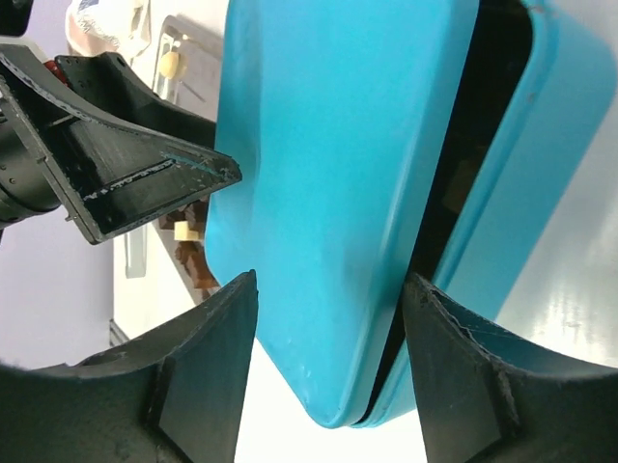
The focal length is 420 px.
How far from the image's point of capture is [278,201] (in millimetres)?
203

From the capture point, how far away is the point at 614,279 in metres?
0.148

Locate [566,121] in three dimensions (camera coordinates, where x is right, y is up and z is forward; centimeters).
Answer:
(8.6, 3.7, 13.4)

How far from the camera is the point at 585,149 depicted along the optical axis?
153mm

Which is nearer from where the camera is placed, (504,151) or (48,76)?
(504,151)

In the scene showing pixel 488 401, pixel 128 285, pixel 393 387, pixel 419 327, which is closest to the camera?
pixel 488 401

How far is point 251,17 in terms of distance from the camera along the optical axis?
222 millimetres

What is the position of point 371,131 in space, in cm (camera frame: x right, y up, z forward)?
(2.1, 3.4, 14.2)

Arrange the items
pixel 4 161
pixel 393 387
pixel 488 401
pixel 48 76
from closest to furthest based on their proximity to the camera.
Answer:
pixel 488 401
pixel 393 387
pixel 48 76
pixel 4 161

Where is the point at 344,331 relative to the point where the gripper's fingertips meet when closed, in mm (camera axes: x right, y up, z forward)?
(6, -20, 8)

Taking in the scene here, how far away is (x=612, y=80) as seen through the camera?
0.471 ft

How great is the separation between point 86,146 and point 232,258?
0.318ft

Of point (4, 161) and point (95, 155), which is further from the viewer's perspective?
point (4, 161)

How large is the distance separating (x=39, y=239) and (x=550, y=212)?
84.9cm

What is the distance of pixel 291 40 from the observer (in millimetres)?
188

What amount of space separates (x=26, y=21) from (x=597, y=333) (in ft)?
1.082

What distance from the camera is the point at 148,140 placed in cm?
21.8

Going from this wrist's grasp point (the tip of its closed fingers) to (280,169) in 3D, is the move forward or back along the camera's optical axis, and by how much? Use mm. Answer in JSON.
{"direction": "forward", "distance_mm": 51}

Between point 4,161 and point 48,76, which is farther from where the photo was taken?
point 4,161

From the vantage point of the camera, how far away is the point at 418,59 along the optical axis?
0.400ft

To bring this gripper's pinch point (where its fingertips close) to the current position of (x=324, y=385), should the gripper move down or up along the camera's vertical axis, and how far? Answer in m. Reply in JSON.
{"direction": "down", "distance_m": 0.045}

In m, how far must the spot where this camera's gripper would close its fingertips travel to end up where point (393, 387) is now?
0.050

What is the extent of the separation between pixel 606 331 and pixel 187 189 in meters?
0.203

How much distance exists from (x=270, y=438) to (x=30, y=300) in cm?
63.9

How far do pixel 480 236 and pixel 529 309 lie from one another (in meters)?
0.060

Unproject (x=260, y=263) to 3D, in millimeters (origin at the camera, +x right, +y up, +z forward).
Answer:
(-25, -17, 222)

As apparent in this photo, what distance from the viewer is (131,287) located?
27.95 inches
